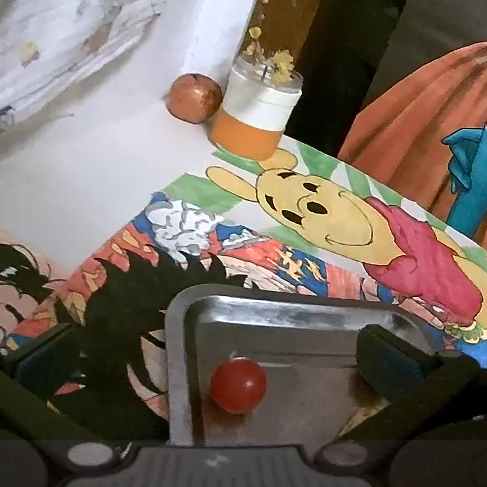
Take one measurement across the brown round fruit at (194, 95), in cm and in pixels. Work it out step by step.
Real span ≈ 6.1 cm
Edges: (186, 121), (202, 75)
Span in pixels = √((202 − 186)² + (121 − 75)²) = 49 px
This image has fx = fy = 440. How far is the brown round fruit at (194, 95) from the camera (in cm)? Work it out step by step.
Distance from the camera = focal length × real span ÷ span in pixels = 440 × 6.1 ÷ 49 = 54.8 cm
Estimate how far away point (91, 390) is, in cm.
21.0
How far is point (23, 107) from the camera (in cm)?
29.4
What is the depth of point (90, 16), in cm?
29.8
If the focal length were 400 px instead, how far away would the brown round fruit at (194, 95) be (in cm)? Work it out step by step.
Distance from the camera = focal length × real span ÷ span in pixels = 400 × 6.1 ÷ 49 = 49.8 cm
